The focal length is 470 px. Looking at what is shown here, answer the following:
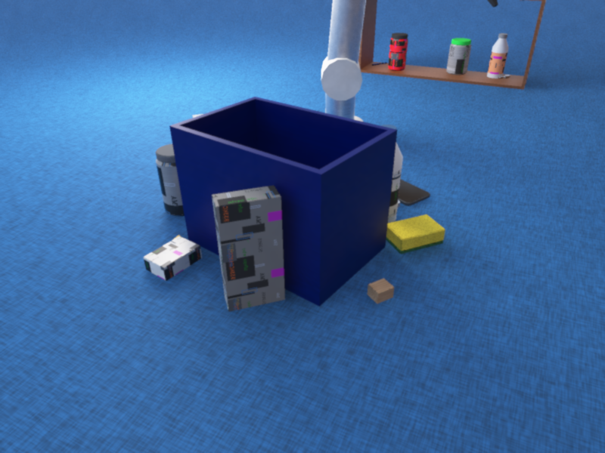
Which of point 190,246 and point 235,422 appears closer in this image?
point 235,422

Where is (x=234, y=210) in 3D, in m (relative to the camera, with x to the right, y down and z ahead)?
(-0.090, -0.021, 0.609)

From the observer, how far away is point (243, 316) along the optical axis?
0.69 m

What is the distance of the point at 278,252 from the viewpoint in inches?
26.22

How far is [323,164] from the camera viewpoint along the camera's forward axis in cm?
83.0

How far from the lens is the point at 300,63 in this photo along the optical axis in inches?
80.98

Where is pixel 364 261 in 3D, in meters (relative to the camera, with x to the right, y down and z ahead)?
(0.105, 0.059, 0.783)

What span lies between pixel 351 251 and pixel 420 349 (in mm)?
183

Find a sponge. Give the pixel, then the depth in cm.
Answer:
[414,234], 81.2 cm

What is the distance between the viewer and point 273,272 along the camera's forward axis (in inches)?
26.81

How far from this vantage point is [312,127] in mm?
808

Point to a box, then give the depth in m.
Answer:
(172, 257), 0.766 m

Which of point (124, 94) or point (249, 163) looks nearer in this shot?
point (249, 163)

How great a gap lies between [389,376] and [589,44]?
2.50 m

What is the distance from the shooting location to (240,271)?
2.172 feet

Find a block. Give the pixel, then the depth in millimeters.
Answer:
(380, 291), 699 millimeters

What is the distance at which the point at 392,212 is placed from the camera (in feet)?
2.92

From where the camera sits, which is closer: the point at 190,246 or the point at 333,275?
the point at 333,275

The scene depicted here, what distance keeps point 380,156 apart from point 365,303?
0.733 ft

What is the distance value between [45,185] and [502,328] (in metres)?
0.98
